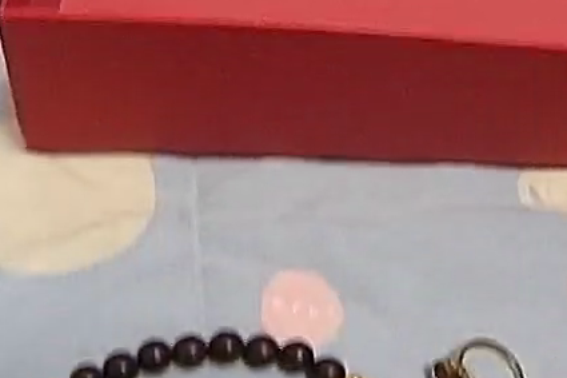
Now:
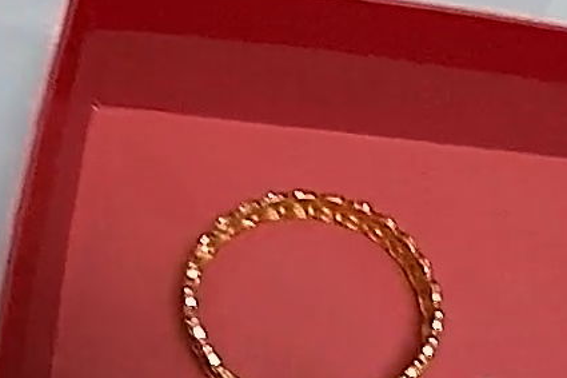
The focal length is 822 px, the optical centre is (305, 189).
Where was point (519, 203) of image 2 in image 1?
out of view
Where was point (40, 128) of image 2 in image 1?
out of view
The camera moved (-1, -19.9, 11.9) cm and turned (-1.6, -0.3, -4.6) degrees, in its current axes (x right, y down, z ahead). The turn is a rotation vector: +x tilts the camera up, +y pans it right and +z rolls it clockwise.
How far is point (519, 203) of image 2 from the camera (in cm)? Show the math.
In image 1: out of view, so can't triangulate
Depth ≈ 21.1 cm
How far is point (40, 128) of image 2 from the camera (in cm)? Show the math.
In image 1: out of view, so can't triangulate
Depth ≈ 14.5 cm
